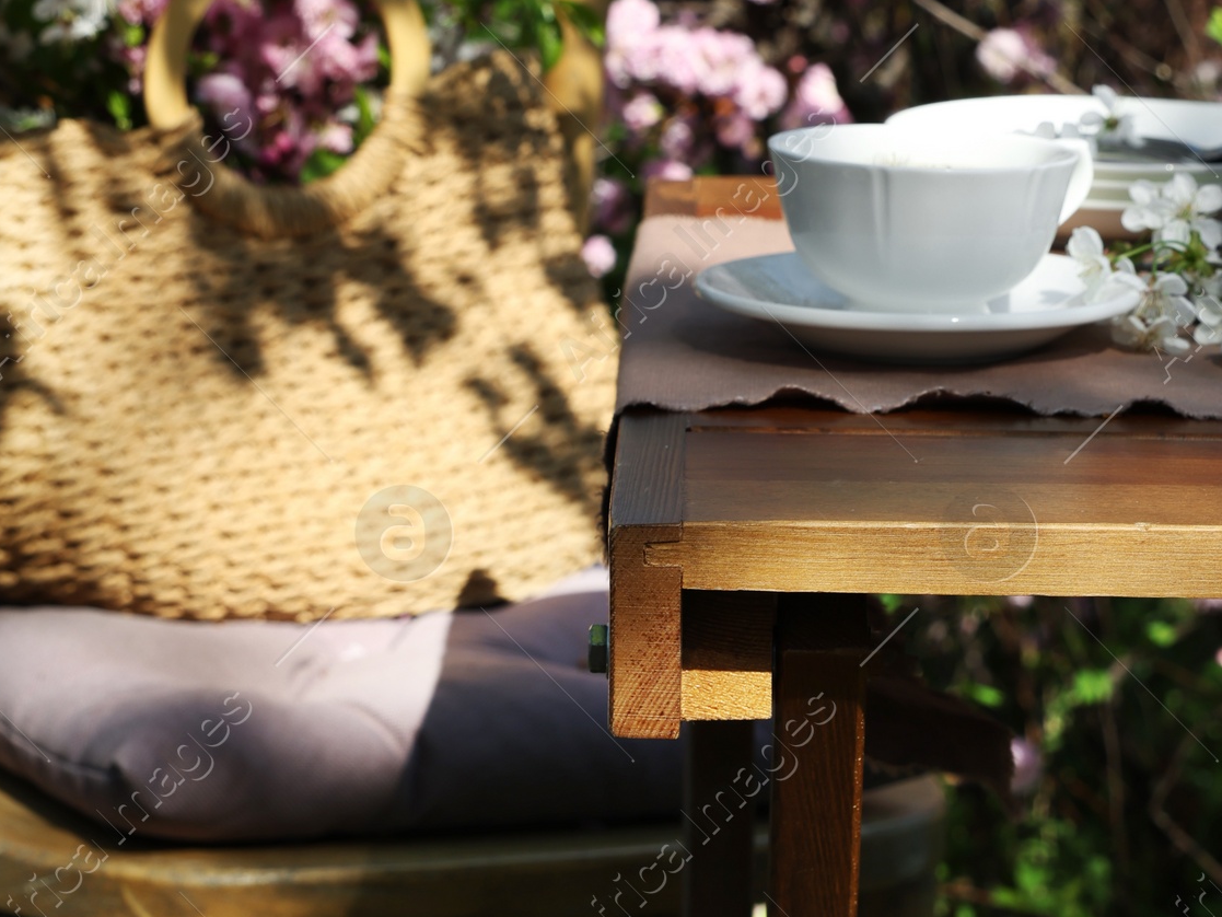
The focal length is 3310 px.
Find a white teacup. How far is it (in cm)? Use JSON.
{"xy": [924, 209], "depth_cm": 113.8}
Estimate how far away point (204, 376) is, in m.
1.597
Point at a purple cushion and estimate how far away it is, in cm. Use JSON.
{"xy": [292, 721], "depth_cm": 142.2}
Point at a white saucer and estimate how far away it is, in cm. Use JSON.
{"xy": [915, 335], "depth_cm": 115.2}
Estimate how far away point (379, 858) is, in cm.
140.0
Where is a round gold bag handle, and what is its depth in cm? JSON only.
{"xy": [395, 106], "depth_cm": 164.9}
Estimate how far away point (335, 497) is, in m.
1.596
